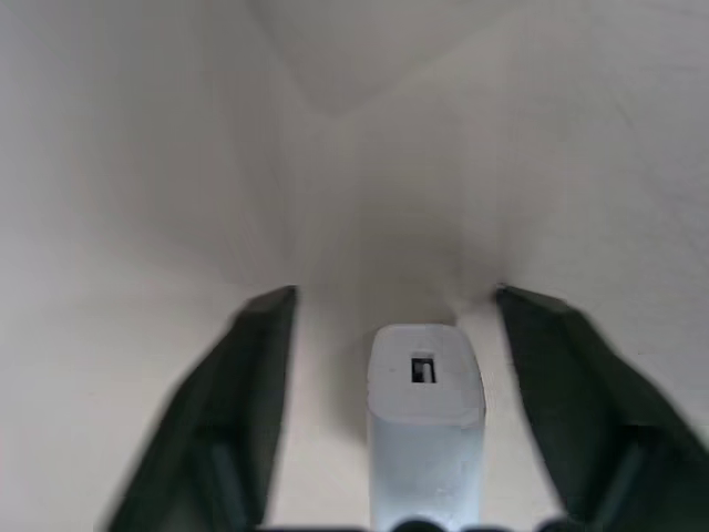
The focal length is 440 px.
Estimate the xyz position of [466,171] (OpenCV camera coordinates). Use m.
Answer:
(0.025, -0.022, 0.099)

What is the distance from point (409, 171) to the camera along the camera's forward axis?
10.0cm

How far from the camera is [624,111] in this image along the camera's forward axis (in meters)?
0.092

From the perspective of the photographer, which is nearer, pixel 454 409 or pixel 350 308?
pixel 454 409

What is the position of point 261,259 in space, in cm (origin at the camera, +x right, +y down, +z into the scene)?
(-2.4, -0.2, 11.1)

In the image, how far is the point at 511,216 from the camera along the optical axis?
4.01 inches

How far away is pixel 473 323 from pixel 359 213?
41 mm

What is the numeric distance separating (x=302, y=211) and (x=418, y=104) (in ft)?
0.118

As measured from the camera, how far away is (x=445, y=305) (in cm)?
11.1

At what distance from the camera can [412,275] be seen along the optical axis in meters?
0.109

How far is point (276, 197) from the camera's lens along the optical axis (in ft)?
0.345

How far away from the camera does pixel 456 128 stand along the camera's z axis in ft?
0.315

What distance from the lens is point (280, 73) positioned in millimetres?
96

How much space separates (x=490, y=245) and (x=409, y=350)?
32 mm

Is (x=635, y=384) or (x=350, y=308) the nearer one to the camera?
(x=635, y=384)

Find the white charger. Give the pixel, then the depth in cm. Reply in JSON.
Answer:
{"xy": [425, 387], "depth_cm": 9.2}

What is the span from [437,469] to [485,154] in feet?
0.223
